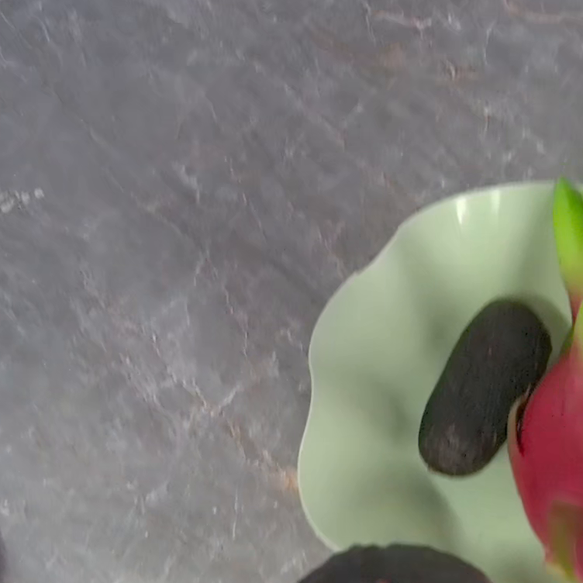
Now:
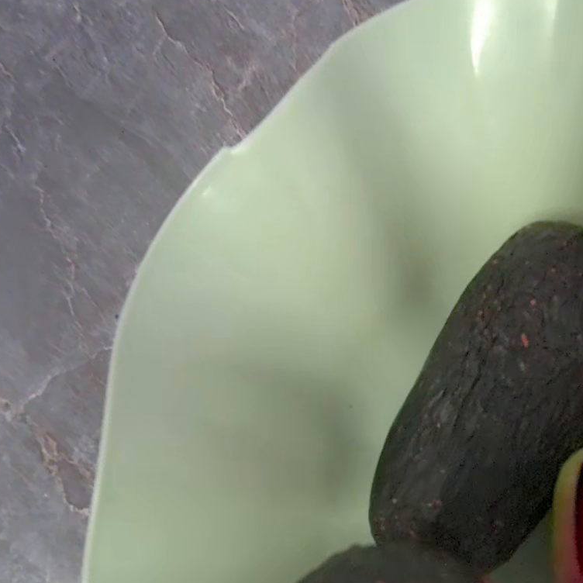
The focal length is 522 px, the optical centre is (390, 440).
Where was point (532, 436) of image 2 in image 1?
[496, 395]
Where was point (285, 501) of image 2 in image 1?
[377, 437]
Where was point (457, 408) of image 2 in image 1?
[460, 385]
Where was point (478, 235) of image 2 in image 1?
[468, 307]
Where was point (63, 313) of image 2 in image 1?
[241, 357]
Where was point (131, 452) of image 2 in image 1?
[321, 399]
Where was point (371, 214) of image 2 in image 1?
[416, 299]
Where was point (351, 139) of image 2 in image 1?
[408, 267]
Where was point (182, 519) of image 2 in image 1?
[338, 433]
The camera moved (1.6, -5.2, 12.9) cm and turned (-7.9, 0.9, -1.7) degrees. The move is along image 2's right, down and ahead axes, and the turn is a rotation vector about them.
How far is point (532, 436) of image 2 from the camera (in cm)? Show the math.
Match in image 1: (496, 395)
Lens distortion: small
With the camera's turn undone = (496, 395) rotated by (7.9, -0.9, 1.7) degrees = (492, 325)
Disparity in y = 325 − 436 = -111 px
Pixels from centre = 325 − 440 = -115 px
Depth = (focal length × move down − pixels from centre × move ahead) ÷ disparity = (522 × (-5.2) − (-115) × 12.9) ÷ (-111) = (-2714.4 − (-1483.5)) ÷ (-111) = -1230.9 ÷ (-111) = 11.1 cm
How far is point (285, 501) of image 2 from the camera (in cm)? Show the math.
Match in image 1: (377, 437)
Lens distortion: small
With the camera's turn undone = (377, 437) rotated by (7.9, -0.9, 1.7) degrees = (370, 364)
Disparity in y = 364 − 501 = -137 px
Pixels from centre = 364 − 440 = -76 px
Depth = (focal length × move down − pixels from centre × move ahead) ÷ disparity = (522 × (-5.2) − (-76) × 12.9) ÷ (-137) = (-2714.4 − (-980.4)) ÷ (-137) = -1734 ÷ (-137) = 12.7 cm
